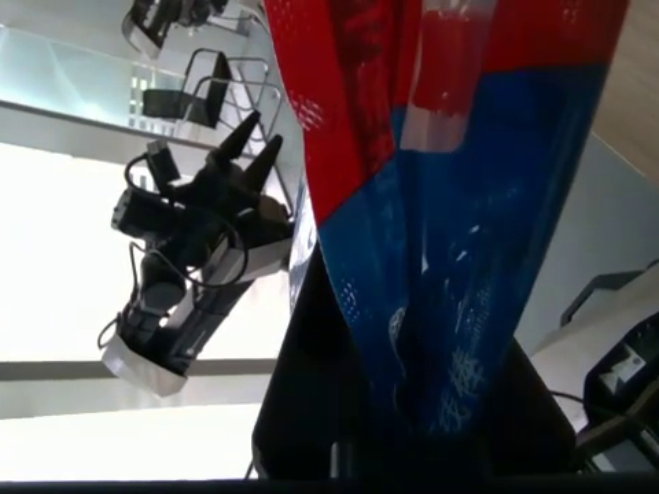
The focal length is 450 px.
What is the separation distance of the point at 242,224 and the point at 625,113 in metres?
0.425

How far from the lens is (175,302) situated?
0.604 meters

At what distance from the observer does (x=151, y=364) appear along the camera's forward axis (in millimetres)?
645

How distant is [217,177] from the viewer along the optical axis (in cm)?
56.2

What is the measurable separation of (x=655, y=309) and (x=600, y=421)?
0.243m

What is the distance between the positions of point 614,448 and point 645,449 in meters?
0.051

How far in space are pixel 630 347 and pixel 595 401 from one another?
5.12 inches

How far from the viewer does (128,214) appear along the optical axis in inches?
21.07

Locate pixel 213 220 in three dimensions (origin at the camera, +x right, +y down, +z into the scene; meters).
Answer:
(-0.143, -0.034, 0.562)

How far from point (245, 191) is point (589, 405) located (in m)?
0.803

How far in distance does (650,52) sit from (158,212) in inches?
20.63

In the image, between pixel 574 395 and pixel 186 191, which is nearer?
pixel 186 191

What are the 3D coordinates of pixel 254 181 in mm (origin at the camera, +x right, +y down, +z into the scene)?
(-90, -80, 552)

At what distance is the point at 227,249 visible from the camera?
1.907ft

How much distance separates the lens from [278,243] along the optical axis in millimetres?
595

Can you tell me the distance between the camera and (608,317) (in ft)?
2.896

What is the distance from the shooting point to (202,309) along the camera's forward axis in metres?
0.621

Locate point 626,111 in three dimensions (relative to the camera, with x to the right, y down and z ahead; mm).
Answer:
(259, -118, 384)

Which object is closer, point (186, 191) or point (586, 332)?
point (186, 191)

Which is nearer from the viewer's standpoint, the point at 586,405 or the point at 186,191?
the point at 186,191

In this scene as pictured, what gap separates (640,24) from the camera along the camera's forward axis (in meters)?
0.386
